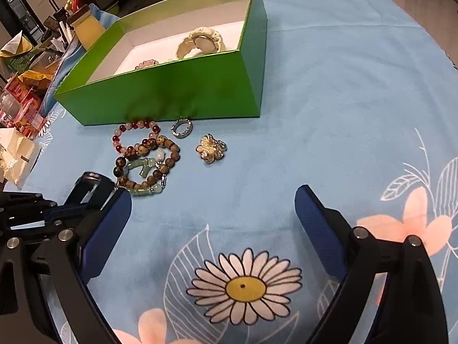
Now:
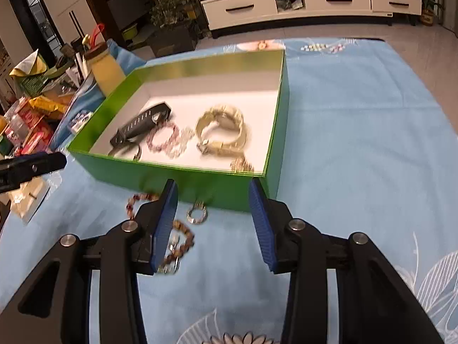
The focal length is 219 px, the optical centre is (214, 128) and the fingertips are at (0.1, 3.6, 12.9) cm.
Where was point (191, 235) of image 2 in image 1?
[177, 149]
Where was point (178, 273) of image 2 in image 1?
[165, 190]
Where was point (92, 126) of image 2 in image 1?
[78, 73]
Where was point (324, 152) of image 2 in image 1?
[305, 59]
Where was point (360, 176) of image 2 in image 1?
[344, 75]
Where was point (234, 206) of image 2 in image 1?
[219, 114]
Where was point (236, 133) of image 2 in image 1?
[216, 51]
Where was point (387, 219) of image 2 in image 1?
[380, 112]
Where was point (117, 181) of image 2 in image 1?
[103, 120]
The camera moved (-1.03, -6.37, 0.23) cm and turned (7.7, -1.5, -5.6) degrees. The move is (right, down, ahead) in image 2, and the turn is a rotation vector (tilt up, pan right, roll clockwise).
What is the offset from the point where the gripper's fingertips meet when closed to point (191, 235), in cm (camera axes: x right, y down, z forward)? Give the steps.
In image 1: (177, 149)
Lens distortion: too large to triangulate
Depth: about 19.7 cm
Right of the camera: about -2.3 cm
Down from the camera: about 10.6 cm
From the fingertips = (right, down, depth) - fingertips = (-2.3, 10.6, 19.7) - (0.1, 3.6, 12.9) = (-2.4, 7.0, 6.8) cm
Between the fingers? no
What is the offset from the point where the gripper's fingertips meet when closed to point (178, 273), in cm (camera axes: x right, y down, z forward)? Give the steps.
In image 1: (165, 190)
Lens distortion: too large to triangulate
Depth: about 17.4 cm
Right of the camera: about -3.5 cm
Down from the camera: about 13.8 cm
From the fingertips = (right, down, depth) - fingertips = (-3.5, 13.8, 17.4) - (0.1, 3.6, 12.9) = (-3.6, 10.2, 4.5) cm
Between the fingers? no
